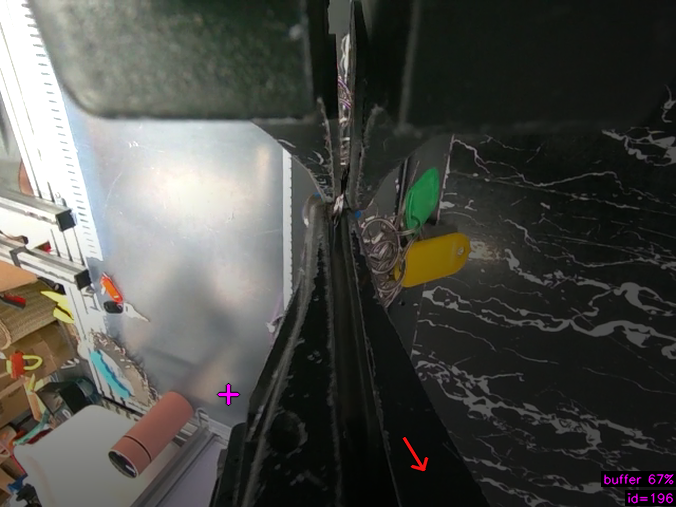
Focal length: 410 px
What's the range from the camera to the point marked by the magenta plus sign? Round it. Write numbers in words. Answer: sixty-eight centimetres
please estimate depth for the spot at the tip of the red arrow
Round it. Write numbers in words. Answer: nine centimetres
